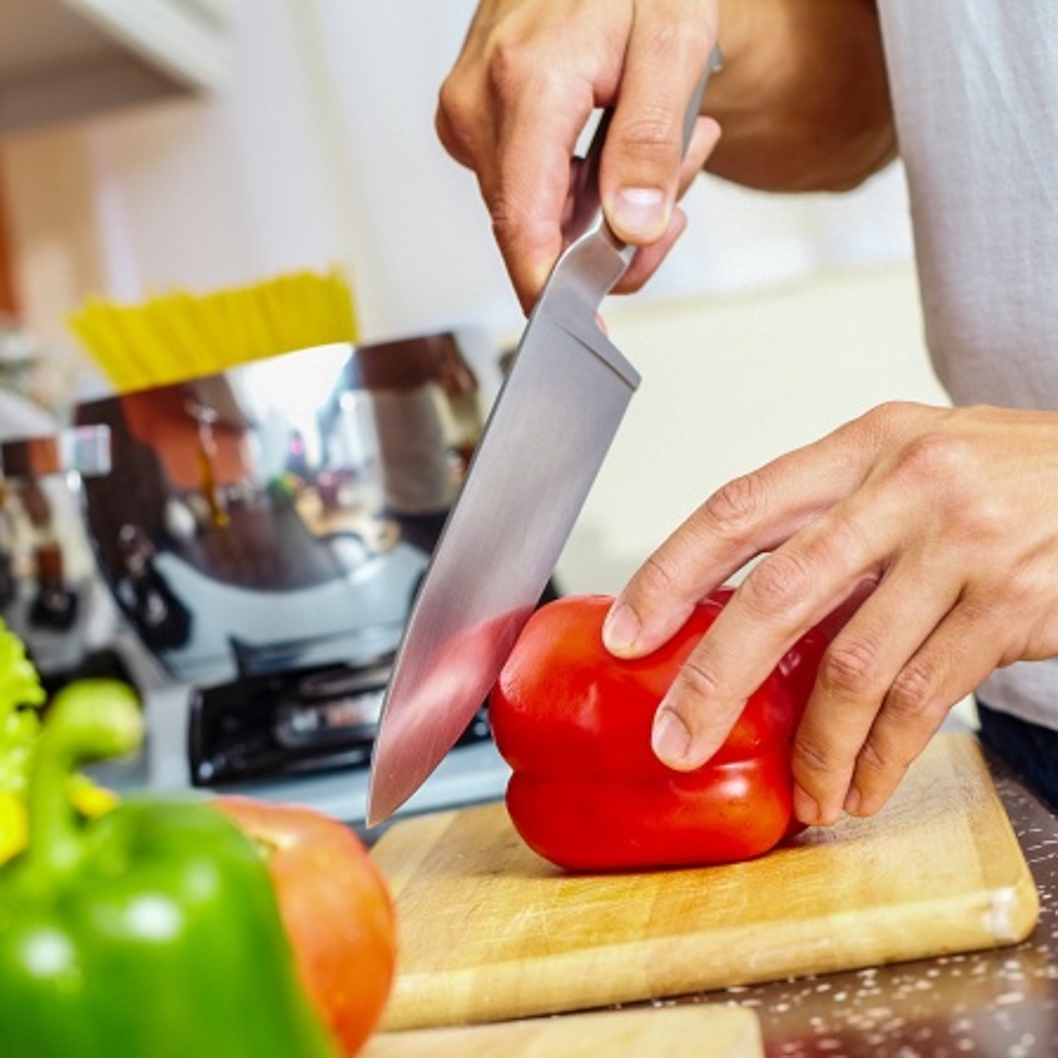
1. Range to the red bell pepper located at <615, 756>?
36.4 inches
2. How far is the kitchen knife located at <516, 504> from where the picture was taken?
35.7 inches
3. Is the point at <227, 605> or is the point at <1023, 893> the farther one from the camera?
the point at <227, 605>
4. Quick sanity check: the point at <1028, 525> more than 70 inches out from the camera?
no
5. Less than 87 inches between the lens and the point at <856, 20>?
yes
